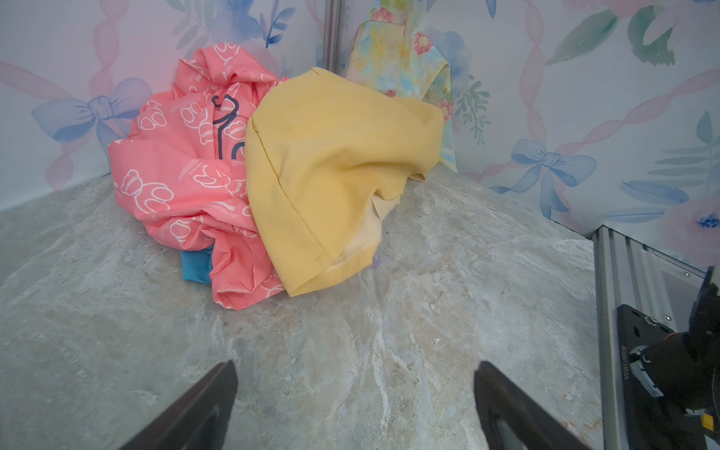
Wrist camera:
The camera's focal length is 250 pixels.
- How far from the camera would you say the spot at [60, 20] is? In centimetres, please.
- 30.9 cm
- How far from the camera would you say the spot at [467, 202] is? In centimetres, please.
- 49.6 cm
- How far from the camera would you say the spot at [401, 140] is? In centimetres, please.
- 39.3 cm
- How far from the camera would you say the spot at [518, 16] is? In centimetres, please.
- 44.3 cm
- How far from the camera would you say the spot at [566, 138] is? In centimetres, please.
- 48.6 cm
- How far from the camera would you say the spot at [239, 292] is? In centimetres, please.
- 27.1 cm
